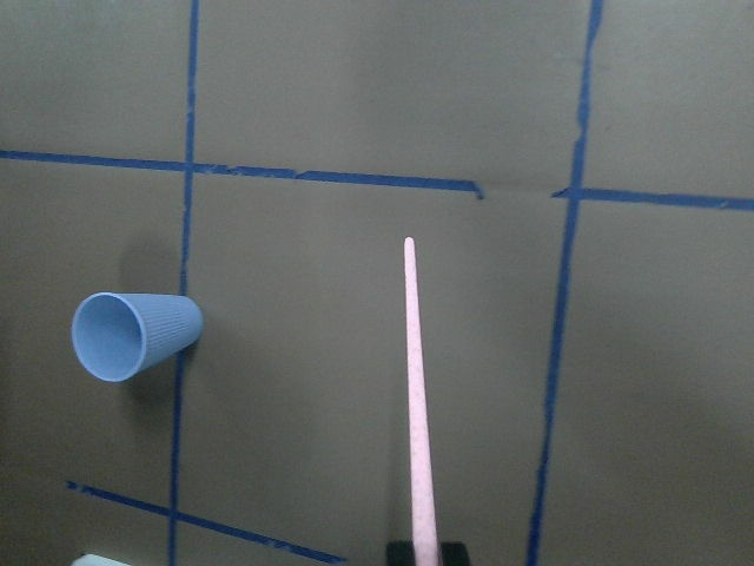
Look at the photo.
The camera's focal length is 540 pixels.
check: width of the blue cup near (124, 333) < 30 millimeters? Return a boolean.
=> false
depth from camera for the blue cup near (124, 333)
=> Looks like 556 millimeters.
